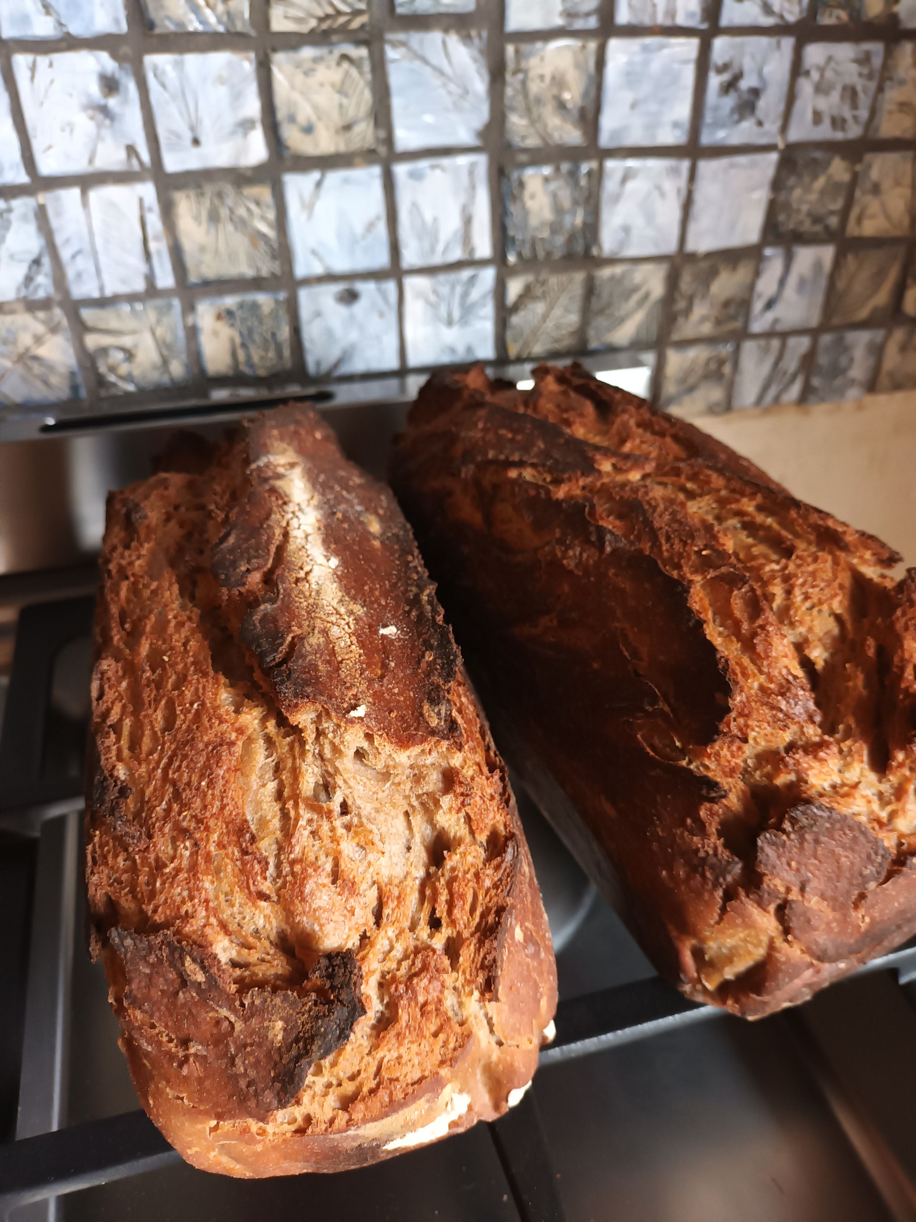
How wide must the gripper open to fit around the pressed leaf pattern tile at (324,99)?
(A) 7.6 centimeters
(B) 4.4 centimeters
B
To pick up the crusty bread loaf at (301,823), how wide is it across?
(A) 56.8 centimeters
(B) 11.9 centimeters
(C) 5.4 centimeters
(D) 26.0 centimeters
B
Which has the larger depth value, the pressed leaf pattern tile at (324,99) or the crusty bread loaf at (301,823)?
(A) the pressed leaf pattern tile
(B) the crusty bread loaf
A
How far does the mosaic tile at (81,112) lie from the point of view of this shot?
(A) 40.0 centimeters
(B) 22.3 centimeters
A
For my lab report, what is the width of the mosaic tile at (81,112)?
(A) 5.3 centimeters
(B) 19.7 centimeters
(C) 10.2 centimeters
A
